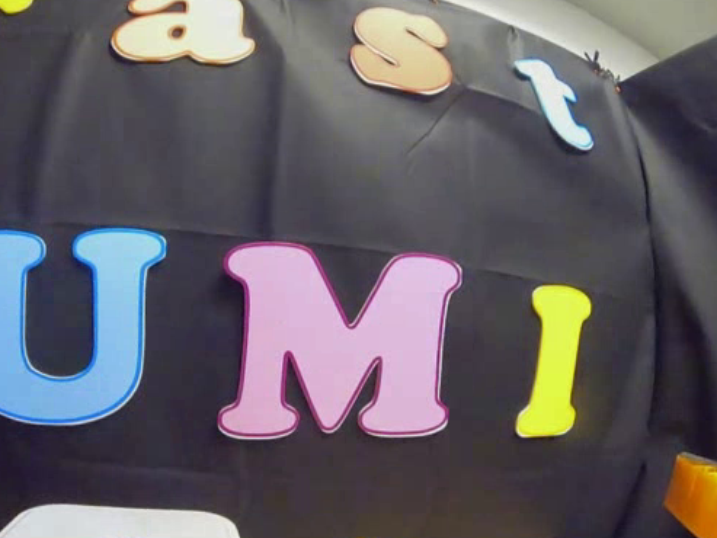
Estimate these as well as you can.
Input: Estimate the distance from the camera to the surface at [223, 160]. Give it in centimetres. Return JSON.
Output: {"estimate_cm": 66.4}
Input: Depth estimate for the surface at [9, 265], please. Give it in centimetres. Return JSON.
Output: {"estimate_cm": 52.2}
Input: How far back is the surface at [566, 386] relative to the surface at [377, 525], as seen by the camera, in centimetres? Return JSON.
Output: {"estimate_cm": 12.3}
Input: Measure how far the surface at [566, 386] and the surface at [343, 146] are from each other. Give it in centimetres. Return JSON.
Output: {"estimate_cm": 60.3}
